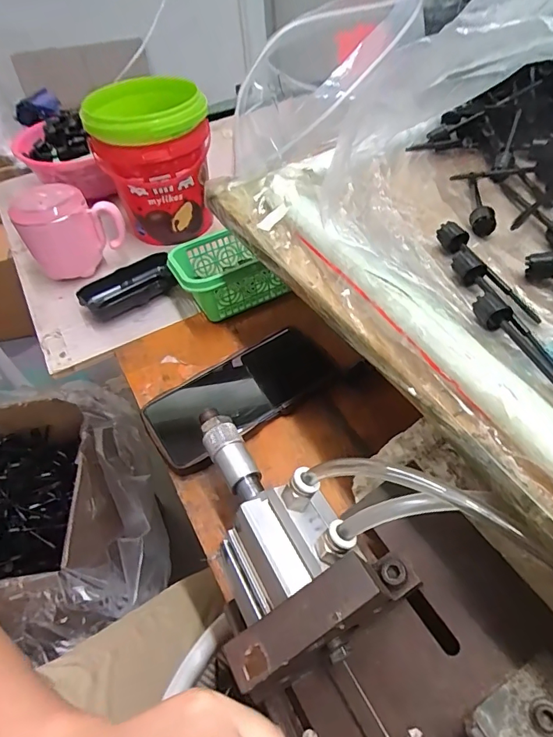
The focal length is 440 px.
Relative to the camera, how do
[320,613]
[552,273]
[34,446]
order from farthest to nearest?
[34,446], [552,273], [320,613]

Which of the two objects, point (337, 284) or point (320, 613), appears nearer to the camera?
point (320, 613)

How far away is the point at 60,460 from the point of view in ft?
2.692

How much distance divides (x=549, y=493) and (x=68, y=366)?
420 mm

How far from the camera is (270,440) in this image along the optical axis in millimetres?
371

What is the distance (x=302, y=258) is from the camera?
0.954 feet

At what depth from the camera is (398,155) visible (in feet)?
1.176

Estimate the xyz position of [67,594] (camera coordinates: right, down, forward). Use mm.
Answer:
(-270, 292, 566)

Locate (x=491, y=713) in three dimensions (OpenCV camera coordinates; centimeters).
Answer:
(9.7, 15.6, 19.8)

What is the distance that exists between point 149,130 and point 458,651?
19.90 inches

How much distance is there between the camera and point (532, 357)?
0.727 ft

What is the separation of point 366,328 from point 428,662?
0.172 meters

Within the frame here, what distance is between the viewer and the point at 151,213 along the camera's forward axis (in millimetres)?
530

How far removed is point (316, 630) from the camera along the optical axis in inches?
7.14

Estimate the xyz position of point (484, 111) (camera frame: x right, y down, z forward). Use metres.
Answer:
(0.169, -0.209, 0.357)

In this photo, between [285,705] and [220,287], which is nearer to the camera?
[285,705]

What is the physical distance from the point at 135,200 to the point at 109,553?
49.1 cm

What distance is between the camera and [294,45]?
494 millimetres

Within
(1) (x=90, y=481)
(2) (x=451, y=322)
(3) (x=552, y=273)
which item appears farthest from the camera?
(1) (x=90, y=481)

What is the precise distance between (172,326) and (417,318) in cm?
30.1

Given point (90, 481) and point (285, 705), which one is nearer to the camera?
point (285, 705)

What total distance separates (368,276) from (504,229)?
11.0 cm

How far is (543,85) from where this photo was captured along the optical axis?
0.348m
